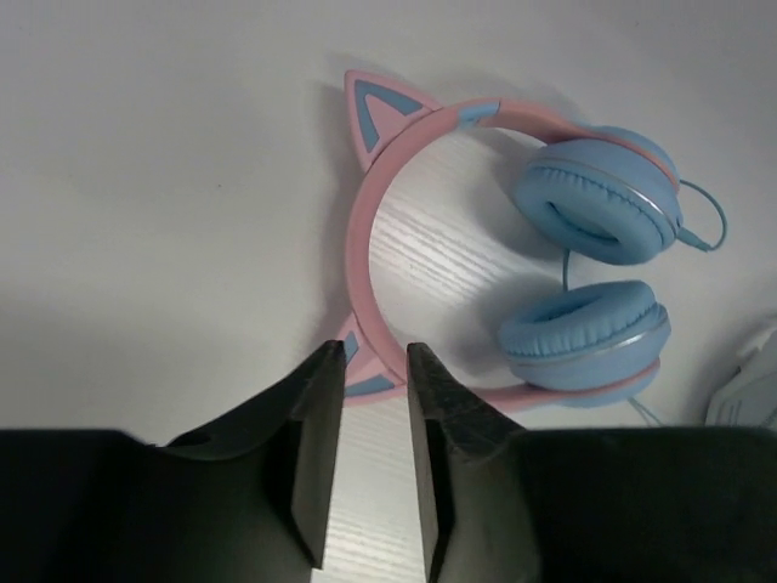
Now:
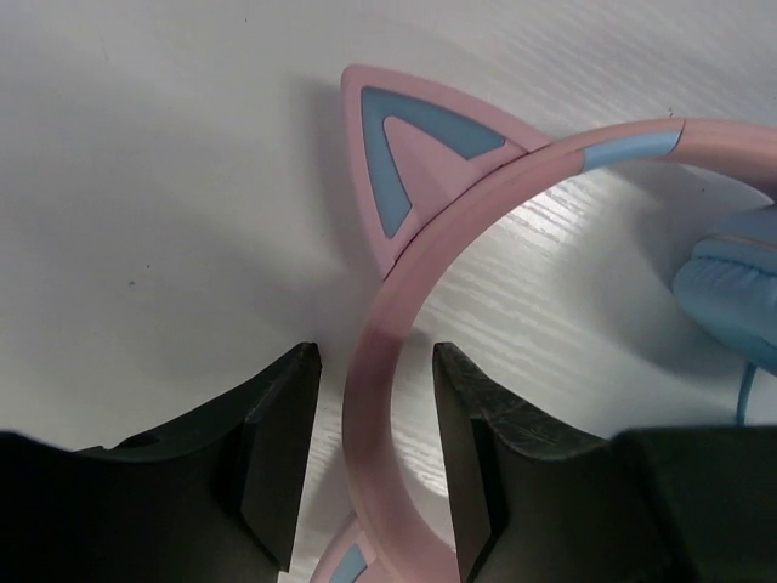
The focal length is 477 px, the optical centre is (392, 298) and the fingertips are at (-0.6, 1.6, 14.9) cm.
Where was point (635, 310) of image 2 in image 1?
[498, 218]
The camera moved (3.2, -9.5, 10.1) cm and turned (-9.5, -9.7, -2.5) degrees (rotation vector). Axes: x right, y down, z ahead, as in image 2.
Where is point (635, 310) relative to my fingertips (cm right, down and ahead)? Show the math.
Match in image 1: (498, 218)
Lens distortion: small
Corrected for the turn = (498, 218) rotated by (9.5, 9.7, 2.5) degrees = (600, 133)
Parallax in y = 133 - 310 = -177 px
Pixels from centre = 133 - 298 = -165 px
Depth = (focal length * move down - pixels from centre * move ahead) / parallax = (477 * (-9.5) - (-165) * 10.1) / (-177) = (-4531.5 - (-1666.5)) / (-177) = -2865 / (-177) = 16.2 cm
Right of the camera = (x - centre x) * depth / focal length = (635 - 392) * 16.2 / 477 = 8.3 cm
Down from the camera = (y - centre y) * depth / focal length = (310 - 298) * 16.2 / 477 = 0.4 cm
From the fingertips = (right, down, depth) - fingertips = (8.3, 0.4, 16.2) - (-0.6, 1.6, 14.9) = (8.9, -1.2, 1.3) cm
Is that point where the fingertips would close? no
